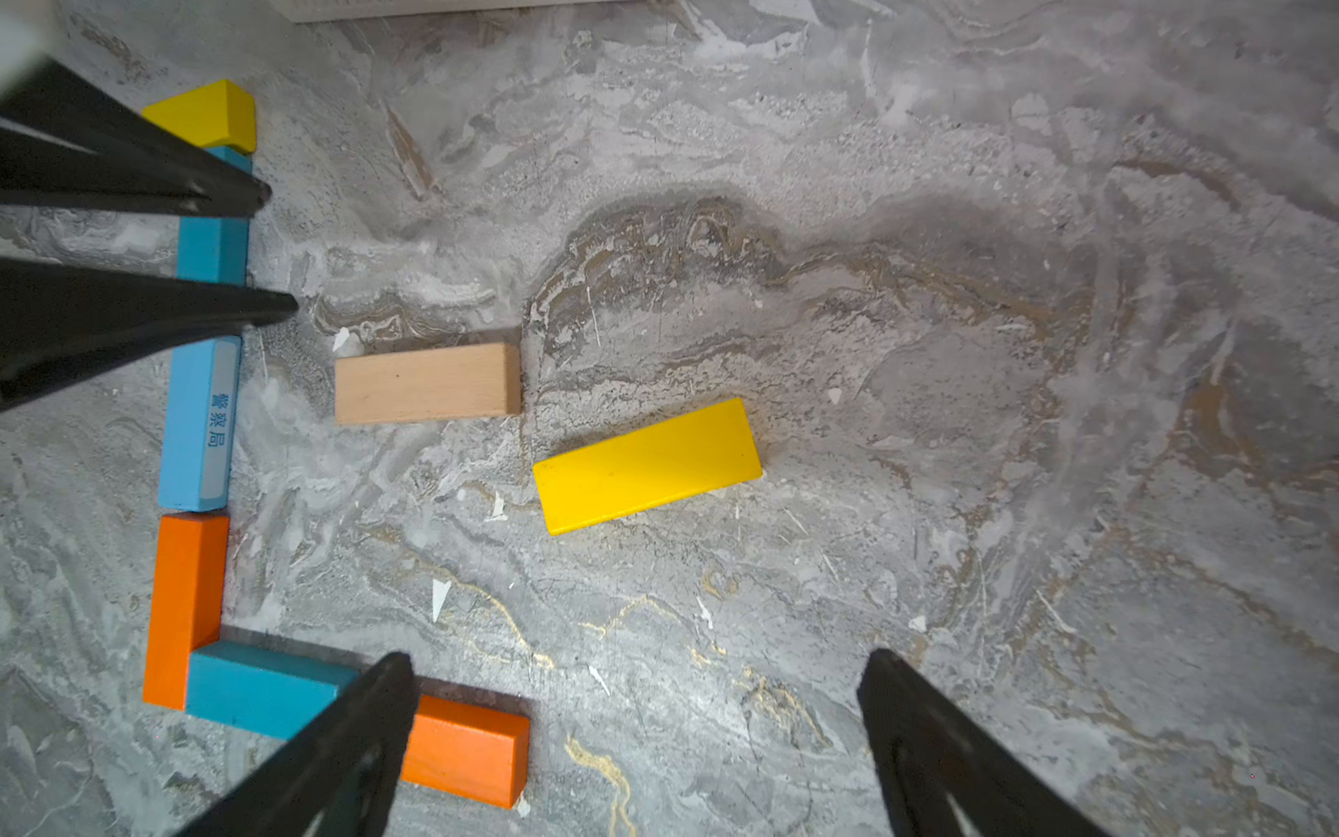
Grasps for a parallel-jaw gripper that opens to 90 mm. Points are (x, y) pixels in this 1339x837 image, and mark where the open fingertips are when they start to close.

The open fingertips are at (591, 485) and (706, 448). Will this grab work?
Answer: No

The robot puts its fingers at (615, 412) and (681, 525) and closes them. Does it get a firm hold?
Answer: Yes

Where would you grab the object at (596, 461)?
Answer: [[632, 406], [665, 532]]

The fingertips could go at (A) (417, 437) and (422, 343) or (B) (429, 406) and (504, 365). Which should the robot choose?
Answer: A

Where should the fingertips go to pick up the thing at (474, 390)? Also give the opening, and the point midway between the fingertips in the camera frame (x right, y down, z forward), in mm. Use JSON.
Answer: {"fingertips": [[432, 331], [432, 447]], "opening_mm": 52, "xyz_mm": [-101, -11, 226]}

